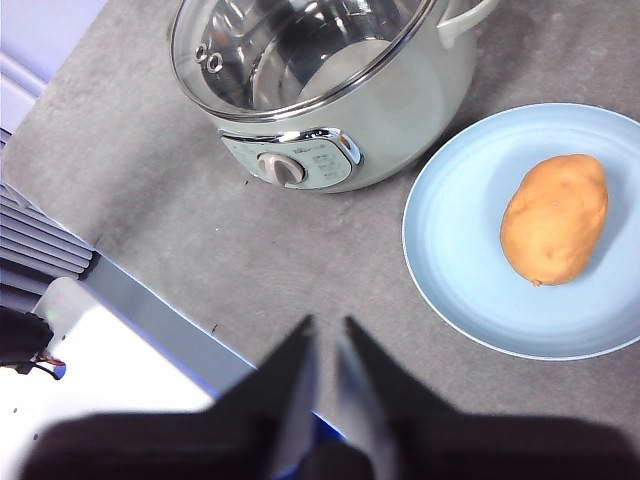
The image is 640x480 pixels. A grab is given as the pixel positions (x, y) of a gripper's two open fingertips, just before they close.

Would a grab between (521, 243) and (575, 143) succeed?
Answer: No

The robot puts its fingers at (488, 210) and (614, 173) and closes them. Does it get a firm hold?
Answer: Yes

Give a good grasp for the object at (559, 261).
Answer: [[495, 205], [617, 241]]

